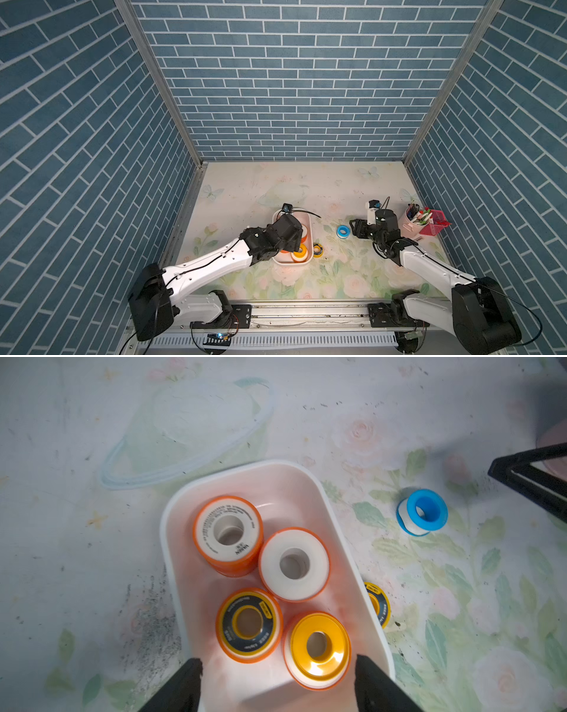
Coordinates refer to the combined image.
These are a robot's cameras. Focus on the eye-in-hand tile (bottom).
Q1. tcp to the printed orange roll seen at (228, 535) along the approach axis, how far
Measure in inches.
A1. 5.5in

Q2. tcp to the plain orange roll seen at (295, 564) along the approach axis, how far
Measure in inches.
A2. 5.1in

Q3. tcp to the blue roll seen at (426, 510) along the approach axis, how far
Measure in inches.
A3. 7.9in

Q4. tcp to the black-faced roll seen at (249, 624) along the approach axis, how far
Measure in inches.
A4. 3.3in

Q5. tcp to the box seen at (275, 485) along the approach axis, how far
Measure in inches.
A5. 7.3in

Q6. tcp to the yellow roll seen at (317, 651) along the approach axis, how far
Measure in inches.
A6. 3.0in

